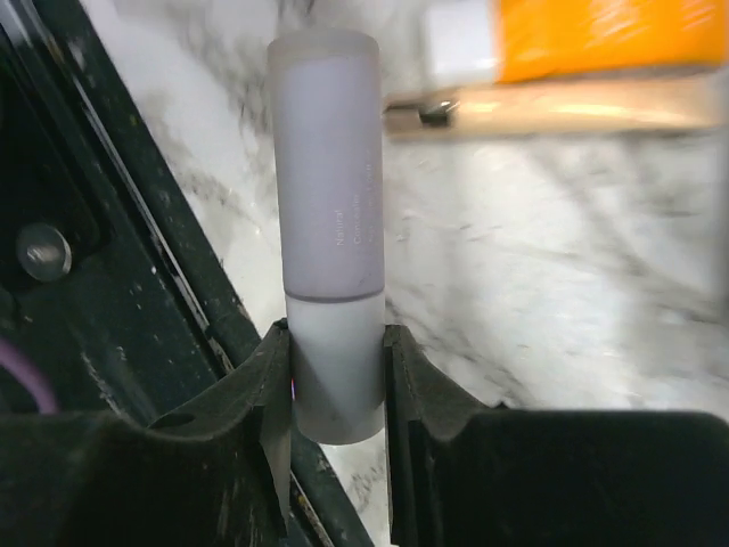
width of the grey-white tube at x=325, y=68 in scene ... 0.029 m
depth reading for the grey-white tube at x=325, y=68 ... 0.110 m
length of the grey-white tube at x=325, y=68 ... 0.113 m
